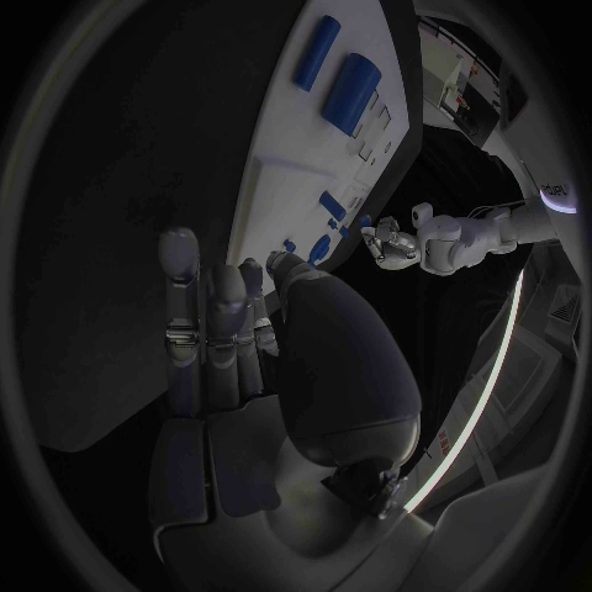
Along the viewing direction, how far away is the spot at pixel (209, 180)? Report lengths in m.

0.108 metres.

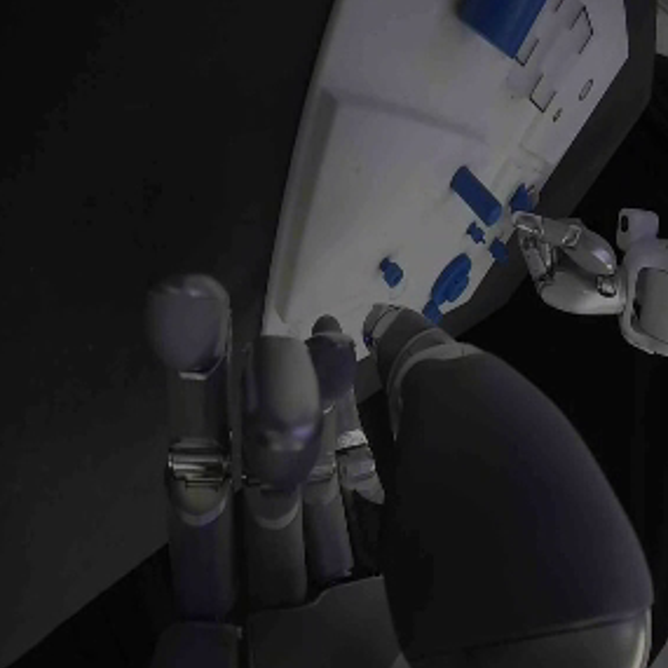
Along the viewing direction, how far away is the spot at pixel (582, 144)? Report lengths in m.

0.340 metres.

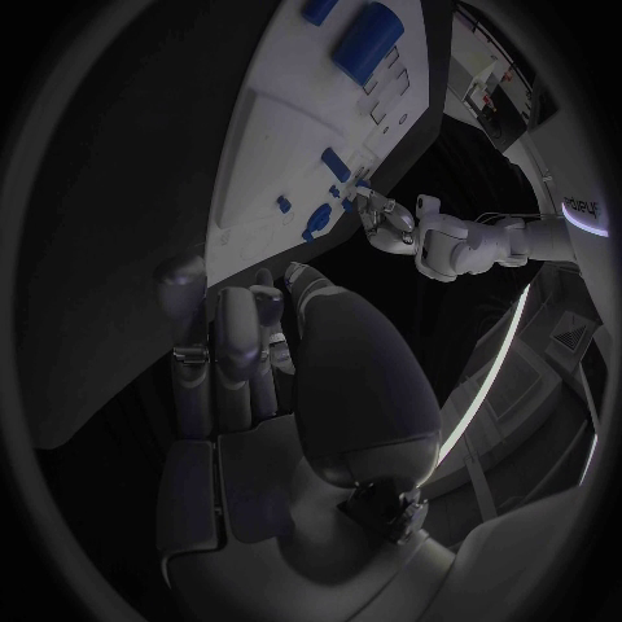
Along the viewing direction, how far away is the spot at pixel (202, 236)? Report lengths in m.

0.168 metres.

